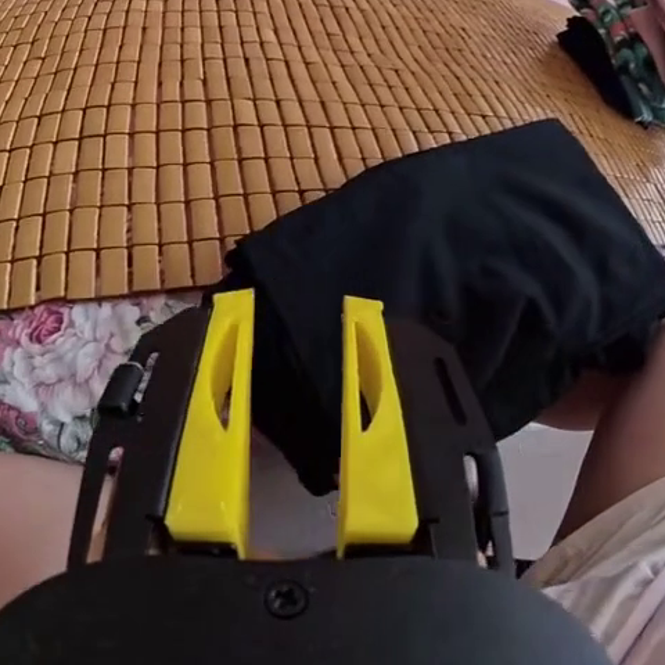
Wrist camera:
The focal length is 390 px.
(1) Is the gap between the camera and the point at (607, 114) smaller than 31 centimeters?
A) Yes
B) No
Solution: B
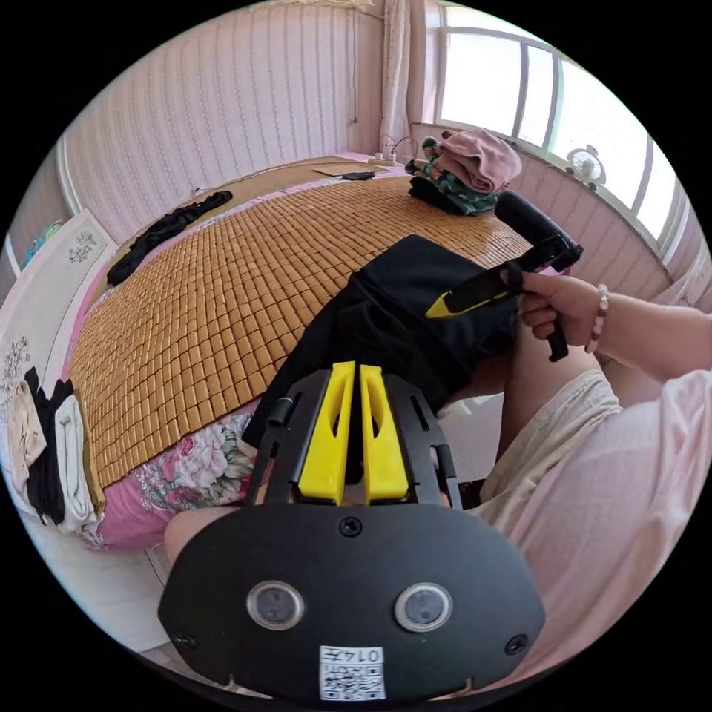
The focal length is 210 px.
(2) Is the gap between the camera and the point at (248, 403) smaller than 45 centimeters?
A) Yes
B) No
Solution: A
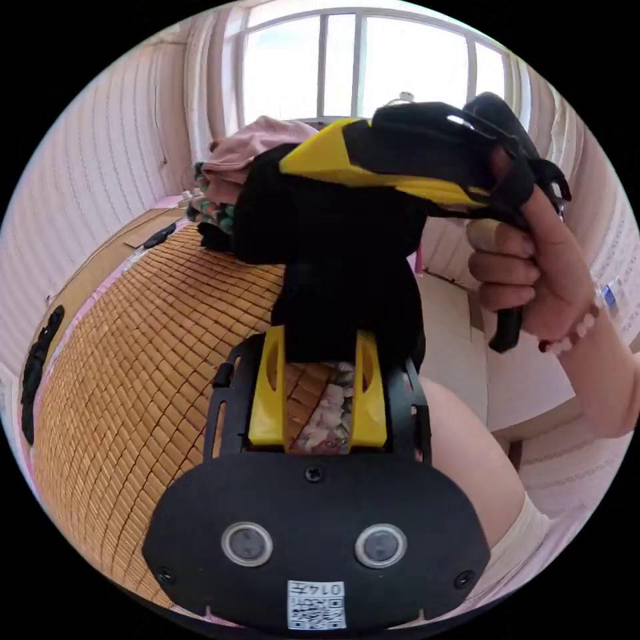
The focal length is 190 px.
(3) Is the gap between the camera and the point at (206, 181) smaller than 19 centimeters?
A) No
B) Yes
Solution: A
